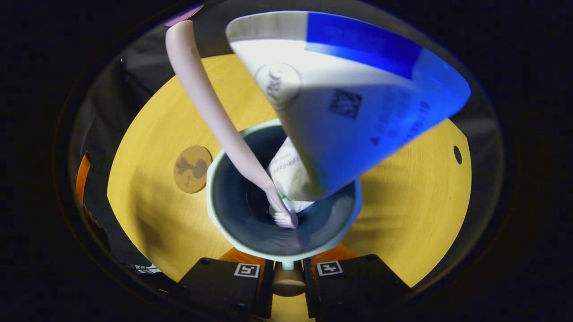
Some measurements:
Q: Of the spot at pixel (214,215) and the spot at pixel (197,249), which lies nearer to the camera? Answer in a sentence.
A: Comparing how far the spot at pixel (214,215) and the spot at pixel (197,249) are from the camera, the nearer is the spot at pixel (214,215).
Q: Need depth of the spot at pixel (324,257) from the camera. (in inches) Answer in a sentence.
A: Measured from the camera, the spot at pixel (324,257) is 2.7 inches away.
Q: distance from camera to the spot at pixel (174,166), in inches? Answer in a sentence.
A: The range from the camera to the spot at pixel (174,166) is 6.8 inches.
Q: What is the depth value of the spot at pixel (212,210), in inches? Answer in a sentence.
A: The depth of the spot at pixel (212,210) is 2.4 inches.
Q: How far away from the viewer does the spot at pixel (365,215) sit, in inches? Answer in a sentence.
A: The camera's distance to the spot at pixel (365,215) comes out to 5.7 inches.
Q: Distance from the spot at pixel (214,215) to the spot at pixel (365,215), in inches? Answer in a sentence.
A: The spot at pixel (365,215) and the spot at pixel (214,215) sit about 6.4 inches from each other.
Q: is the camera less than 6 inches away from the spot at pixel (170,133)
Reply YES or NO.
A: NO
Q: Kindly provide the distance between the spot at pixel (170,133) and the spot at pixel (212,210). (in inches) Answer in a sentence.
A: The 3D distance between the spot at pixel (170,133) and the spot at pixel (212,210) comes to 9.5 inches.
